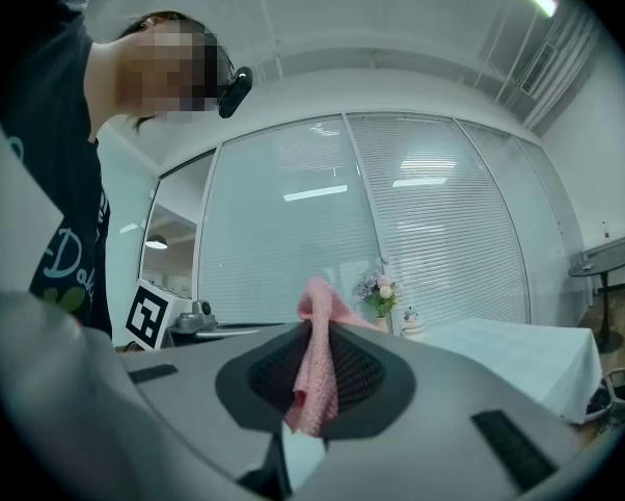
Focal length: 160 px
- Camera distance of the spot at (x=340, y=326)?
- Roughly 3.9 inches.
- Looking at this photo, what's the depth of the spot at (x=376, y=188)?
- It's roughly 32.5 inches from the lens.
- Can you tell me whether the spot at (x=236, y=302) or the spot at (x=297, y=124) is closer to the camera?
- The spot at (x=236, y=302) is nearer.
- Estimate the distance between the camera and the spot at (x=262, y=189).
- It's roughly 37.1 inches from the lens.
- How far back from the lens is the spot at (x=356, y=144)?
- I'd say 36.1 inches.
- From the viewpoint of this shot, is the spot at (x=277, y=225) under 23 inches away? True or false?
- False
